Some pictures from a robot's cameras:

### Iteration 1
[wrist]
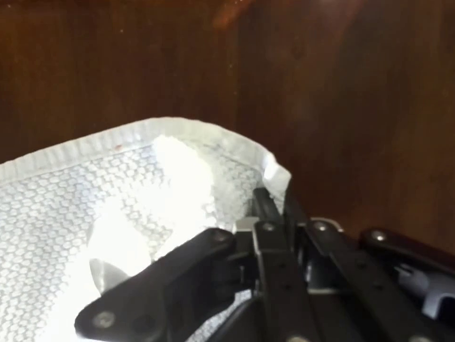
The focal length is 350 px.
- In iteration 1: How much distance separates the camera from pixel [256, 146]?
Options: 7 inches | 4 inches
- 7 inches

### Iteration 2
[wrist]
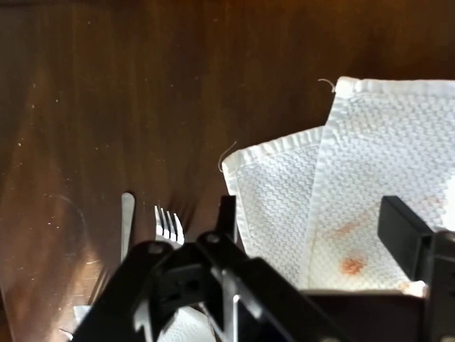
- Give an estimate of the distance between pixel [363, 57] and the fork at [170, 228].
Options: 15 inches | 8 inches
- 8 inches
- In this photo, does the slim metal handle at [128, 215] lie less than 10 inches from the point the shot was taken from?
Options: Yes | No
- No
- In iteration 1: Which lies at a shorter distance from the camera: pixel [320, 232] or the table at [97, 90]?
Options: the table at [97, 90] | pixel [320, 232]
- pixel [320, 232]

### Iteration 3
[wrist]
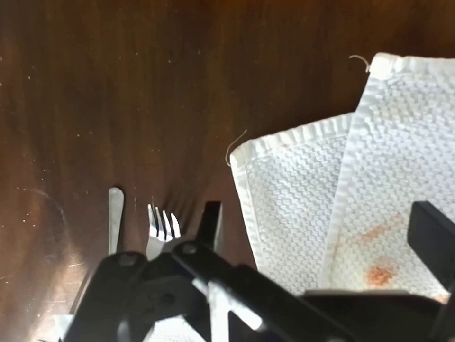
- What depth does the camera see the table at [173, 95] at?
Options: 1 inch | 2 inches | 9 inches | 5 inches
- 9 inches
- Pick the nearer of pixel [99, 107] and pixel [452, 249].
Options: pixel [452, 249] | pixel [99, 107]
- pixel [452, 249]
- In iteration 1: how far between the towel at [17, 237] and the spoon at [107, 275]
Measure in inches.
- 2 inches
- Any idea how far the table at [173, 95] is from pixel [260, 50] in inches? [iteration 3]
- 3 inches
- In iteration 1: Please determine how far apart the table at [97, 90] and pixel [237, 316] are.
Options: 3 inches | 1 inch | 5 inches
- 5 inches
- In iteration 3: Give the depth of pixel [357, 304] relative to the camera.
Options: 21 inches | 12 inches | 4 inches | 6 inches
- 4 inches
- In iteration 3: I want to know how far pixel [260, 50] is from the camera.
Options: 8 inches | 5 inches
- 8 inches
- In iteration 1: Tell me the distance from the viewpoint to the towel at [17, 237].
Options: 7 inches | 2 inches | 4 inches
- 7 inches
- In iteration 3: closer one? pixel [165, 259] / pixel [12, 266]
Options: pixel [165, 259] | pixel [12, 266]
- pixel [165, 259]
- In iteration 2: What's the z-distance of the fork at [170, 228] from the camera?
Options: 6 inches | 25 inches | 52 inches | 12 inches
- 12 inches
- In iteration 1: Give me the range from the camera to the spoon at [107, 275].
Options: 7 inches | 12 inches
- 7 inches
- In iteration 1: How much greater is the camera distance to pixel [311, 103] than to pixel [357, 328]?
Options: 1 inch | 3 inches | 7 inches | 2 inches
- 3 inches
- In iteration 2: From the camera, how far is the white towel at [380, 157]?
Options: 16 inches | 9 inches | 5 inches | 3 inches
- 9 inches
